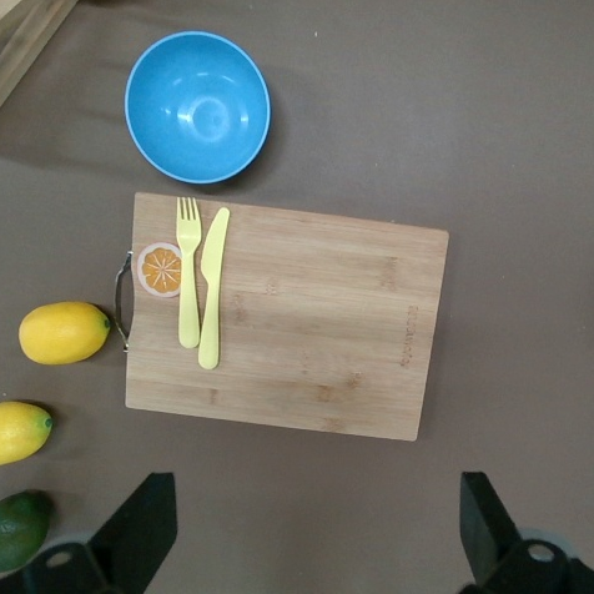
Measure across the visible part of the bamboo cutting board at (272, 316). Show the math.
Physical size ≈ 32.2 cm
Edges: (134, 300), (432, 336)
Apparent size = √((432 − 134)² + (336 − 300)²) = 300 px
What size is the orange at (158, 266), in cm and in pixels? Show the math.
Physical size ≈ 5.7 cm
Edges: (158, 242), (158, 296)
Apparent size = 296 − 242 = 54 px
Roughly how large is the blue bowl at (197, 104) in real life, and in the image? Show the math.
Physical size ≈ 13.5 cm
Edges: (197, 31), (197, 182)
Apparent size = 182 − 31 = 151 px
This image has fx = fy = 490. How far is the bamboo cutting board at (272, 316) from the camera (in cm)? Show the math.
Depth = focal length × physical size ÷ apparent size = 490 × 32.2 ÷ 300 = 52.6 cm
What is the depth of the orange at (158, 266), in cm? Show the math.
Depth = focal length × physical size ÷ apparent size = 490 × 5.7 ÷ 54 = 51.7 cm
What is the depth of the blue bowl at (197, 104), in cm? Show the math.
Depth = focal length × physical size ÷ apparent size = 490 × 13.5 ÷ 151 = 43.8 cm
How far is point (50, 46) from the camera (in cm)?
48.6
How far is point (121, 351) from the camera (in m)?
0.538
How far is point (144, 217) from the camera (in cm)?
50.1
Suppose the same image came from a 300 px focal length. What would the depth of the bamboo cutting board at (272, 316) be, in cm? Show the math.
Depth = focal length × physical size ÷ apparent size = 300 × 32.2 ÷ 300 = 32.2 cm
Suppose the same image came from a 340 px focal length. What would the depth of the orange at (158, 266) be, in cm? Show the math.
Depth = focal length × physical size ÷ apparent size = 340 × 5.7 ÷ 54 = 35.9 cm
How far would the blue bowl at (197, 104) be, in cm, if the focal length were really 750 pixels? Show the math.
Depth = focal length × physical size ÷ apparent size = 750 × 13.5 ÷ 151 = 67.1 cm
